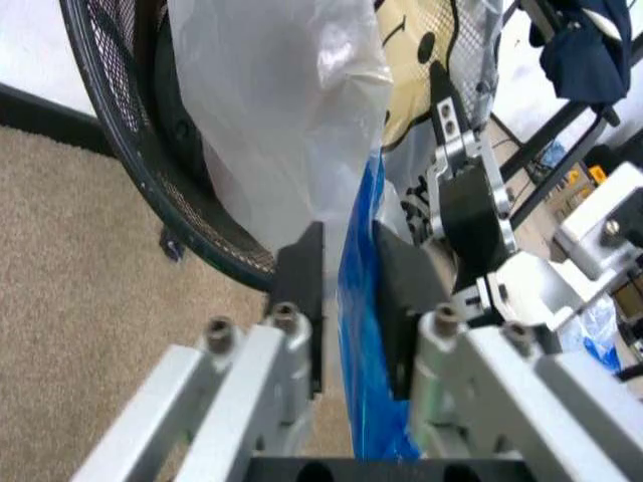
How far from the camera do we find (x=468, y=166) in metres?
0.234

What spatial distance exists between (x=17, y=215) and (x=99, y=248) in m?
0.098

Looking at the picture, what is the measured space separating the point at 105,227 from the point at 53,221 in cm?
6.3

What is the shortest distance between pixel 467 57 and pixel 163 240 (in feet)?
1.601

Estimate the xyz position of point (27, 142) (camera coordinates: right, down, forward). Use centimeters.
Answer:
(-43.3, -11.5, 47.7)

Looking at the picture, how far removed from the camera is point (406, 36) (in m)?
0.243

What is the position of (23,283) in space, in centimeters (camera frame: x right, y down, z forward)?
(-37.1, 3.5, 40.4)

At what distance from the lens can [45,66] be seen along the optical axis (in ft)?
1.363

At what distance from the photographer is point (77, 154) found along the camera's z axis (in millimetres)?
516

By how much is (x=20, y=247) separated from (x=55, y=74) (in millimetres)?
175

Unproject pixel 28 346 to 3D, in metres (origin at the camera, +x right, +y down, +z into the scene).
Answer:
(-0.343, 0.089, 0.380)

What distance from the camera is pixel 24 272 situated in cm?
40.9

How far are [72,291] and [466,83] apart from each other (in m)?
0.497

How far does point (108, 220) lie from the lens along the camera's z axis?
50.2cm

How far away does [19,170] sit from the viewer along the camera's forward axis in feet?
1.501

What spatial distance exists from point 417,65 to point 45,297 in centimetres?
47.9

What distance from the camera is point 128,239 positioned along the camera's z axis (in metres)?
0.509

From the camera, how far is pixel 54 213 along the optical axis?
461 millimetres
